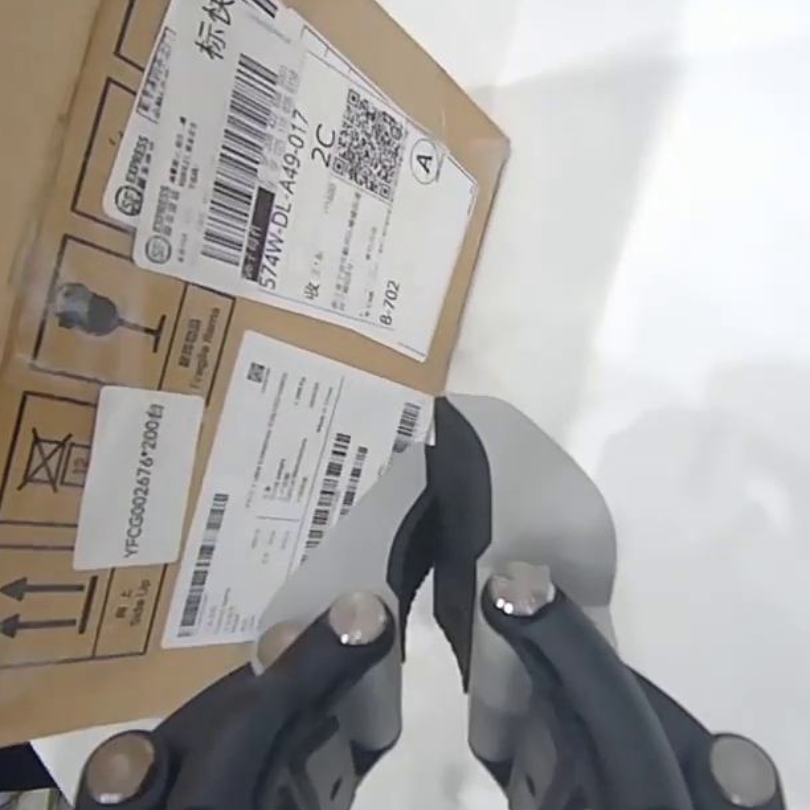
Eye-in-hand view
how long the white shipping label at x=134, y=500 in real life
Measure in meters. 0.050
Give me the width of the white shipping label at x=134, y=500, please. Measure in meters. 0.028
